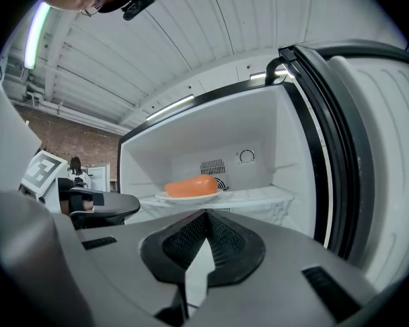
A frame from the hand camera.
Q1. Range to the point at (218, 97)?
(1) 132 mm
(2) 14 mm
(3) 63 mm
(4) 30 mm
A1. 1

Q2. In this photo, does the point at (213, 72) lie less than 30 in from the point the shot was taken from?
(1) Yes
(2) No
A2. 2

